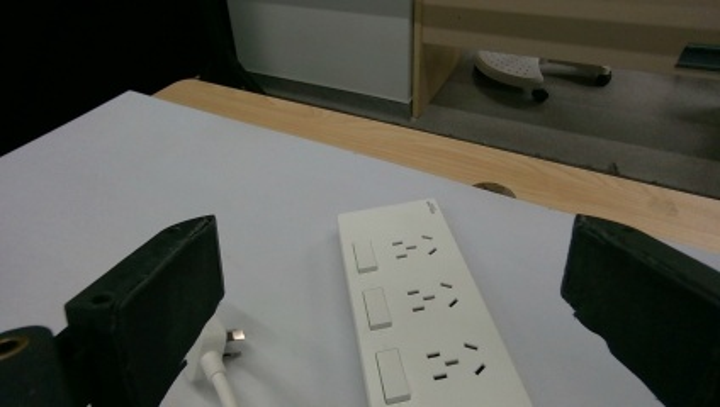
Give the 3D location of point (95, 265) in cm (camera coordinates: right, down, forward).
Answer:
(-22.8, 5.4, 31.7)

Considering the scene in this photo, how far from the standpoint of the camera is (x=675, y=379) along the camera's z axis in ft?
0.219

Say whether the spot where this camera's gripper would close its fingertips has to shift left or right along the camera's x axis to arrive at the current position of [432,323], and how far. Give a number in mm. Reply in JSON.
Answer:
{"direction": "right", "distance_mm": 37}

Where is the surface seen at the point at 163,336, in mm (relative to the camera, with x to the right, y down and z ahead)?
(-36, 25, 68)

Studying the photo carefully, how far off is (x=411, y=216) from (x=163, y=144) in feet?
1.075

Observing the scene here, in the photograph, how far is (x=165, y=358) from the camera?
0.068m

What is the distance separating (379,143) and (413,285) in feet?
0.790

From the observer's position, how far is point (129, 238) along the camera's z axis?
1.106ft

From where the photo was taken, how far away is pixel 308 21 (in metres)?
1.473

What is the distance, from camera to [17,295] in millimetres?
299

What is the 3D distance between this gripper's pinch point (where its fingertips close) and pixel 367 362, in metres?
0.136

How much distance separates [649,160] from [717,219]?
1.199m

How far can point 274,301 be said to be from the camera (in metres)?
0.279

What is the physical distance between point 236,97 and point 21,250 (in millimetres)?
331

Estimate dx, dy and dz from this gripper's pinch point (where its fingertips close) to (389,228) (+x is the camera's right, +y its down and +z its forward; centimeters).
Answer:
(1.5, 1.3, 17.7)

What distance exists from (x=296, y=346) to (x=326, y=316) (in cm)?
3.0

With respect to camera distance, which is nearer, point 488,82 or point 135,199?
point 135,199

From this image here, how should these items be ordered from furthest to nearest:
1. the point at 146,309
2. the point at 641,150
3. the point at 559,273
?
the point at 641,150
the point at 559,273
the point at 146,309

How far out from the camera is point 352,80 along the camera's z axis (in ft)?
5.151

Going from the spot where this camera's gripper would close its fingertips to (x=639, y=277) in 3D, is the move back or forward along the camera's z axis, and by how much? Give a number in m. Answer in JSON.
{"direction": "back", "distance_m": 0.040}

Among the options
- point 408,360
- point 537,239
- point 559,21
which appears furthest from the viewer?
point 559,21

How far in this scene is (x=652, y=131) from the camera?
1.411 meters

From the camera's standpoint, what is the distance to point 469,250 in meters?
0.300

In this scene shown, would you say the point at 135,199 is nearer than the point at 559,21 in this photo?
Yes

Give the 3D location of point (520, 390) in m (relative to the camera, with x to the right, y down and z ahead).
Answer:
(0.087, 0.102, 0.199)

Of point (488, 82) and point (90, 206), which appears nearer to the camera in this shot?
point (90, 206)
